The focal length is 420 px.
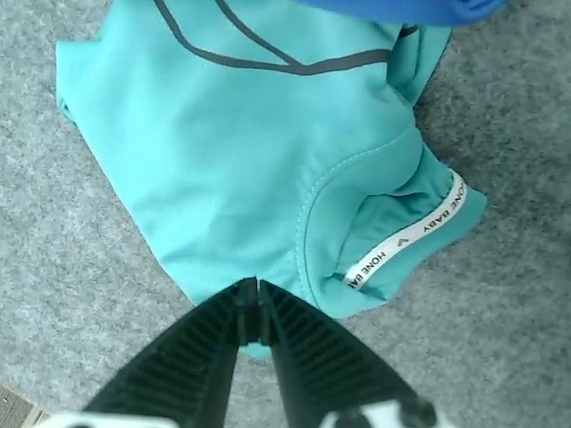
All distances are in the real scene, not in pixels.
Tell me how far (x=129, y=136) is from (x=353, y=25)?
0.091 metres

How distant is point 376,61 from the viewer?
0.454 ft

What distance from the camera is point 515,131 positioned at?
190mm

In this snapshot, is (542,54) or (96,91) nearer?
(96,91)

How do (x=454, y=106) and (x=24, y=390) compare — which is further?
(x=24, y=390)

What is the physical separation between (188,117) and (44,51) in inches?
3.87

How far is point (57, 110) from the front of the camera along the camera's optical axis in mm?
203

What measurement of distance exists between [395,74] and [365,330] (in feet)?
0.403

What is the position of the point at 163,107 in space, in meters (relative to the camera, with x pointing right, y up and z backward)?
(-0.045, 0.039, -0.154)

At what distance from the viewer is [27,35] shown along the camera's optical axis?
19.7 centimetres

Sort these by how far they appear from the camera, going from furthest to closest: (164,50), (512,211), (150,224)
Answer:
(512,211) > (150,224) > (164,50)

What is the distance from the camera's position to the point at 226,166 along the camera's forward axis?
16.3 cm

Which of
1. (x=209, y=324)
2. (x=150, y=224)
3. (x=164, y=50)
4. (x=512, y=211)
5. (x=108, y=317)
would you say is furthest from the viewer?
(x=108, y=317)

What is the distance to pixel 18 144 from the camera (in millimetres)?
207

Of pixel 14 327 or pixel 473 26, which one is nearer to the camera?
pixel 473 26

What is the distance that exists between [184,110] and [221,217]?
44mm

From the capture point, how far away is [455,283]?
0.206 meters

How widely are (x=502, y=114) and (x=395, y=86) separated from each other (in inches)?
2.06

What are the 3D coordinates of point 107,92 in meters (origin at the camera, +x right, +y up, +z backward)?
(-0.067, 0.046, -0.159)

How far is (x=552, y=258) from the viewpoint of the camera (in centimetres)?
20.1

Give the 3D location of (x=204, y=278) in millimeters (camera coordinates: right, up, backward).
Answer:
(-35, -28, -180)

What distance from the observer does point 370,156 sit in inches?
6.44

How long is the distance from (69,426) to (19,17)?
19.9cm
